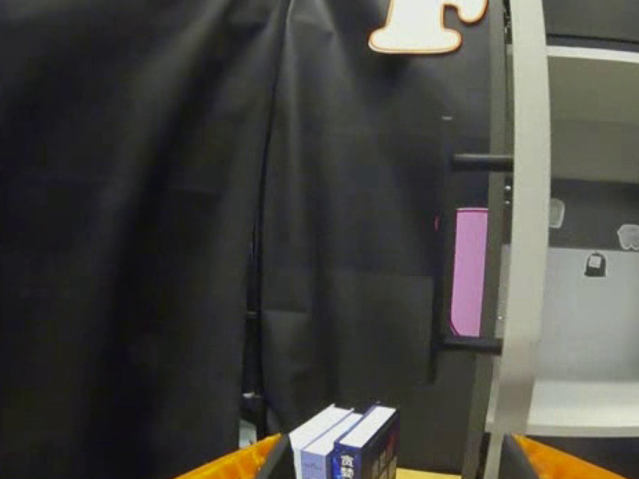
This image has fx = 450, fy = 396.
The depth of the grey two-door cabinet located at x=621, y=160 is 56.5 cm.
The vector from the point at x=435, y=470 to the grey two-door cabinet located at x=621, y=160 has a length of 74.0 cm.
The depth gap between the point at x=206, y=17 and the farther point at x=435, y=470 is 14.0 cm.
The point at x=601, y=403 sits 40.6 cm from the camera.
